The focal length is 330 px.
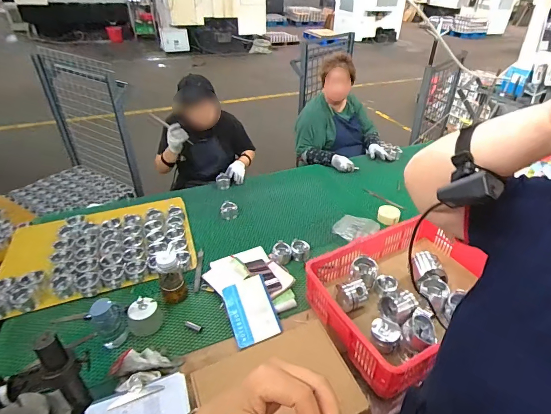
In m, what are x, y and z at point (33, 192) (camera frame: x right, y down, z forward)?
(-1.398, -0.090, 2.076)

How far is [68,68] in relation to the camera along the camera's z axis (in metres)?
2.19

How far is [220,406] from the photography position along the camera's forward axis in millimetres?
310

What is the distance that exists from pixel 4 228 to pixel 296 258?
1563 millimetres

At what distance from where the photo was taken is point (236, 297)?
1.09 m

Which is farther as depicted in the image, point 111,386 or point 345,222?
point 345,222

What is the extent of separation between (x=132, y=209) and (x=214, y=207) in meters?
0.34

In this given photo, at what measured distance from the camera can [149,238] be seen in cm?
134.7

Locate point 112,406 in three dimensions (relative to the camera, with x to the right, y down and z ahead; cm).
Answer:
(-36.9, 45.3, 81.1)

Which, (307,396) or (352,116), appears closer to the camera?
(307,396)

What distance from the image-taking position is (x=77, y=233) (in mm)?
1342

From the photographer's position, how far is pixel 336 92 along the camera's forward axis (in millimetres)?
1818

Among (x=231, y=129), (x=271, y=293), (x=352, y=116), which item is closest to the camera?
(x=271, y=293)

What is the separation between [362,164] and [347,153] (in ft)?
0.74

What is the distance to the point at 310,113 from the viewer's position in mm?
1930

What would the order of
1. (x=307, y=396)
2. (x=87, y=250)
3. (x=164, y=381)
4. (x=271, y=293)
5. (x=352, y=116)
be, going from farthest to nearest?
1. (x=352, y=116)
2. (x=87, y=250)
3. (x=271, y=293)
4. (x=164, y=381)
5. (x=307, y=396)

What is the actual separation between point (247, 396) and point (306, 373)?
0.05 metres

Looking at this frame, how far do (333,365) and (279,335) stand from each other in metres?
0.18

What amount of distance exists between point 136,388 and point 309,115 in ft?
5.10

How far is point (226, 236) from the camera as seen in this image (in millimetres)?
1428

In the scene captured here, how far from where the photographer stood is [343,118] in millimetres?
1995

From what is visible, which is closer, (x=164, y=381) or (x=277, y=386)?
(x=277, y=386)

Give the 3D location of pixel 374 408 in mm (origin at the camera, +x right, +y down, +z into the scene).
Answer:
(265, 534, 878)
